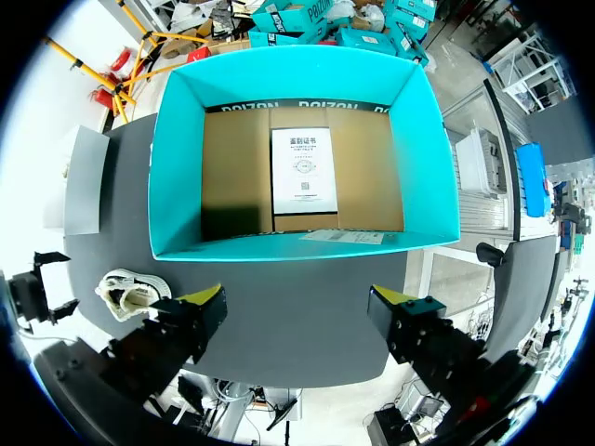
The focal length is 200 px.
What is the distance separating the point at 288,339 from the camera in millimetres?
353

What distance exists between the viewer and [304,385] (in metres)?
0.357

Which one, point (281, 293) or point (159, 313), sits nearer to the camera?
point (159, 313)

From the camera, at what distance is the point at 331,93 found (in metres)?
0.296

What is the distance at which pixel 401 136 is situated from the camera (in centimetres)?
30.9

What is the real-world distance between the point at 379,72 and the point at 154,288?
1.956 feet

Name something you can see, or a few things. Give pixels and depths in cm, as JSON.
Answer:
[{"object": "white printed sheet", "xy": [303, 169], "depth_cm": 34.6}]

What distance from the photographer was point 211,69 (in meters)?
0.214

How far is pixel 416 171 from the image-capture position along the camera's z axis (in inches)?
11.04

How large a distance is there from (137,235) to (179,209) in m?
0.224

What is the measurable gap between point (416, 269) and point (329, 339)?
1070mm

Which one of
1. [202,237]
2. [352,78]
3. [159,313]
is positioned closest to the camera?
[159,313]

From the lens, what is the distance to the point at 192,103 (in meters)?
0.271

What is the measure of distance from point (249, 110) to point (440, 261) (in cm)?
144.7

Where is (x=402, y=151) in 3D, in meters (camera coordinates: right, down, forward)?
(0.195, -0.132, 0.318)

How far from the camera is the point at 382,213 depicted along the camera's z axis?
343 mm

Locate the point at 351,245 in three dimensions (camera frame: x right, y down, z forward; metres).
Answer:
(0.062, 0.028, 0.224)

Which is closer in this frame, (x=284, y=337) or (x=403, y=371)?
(x=284, y=337)
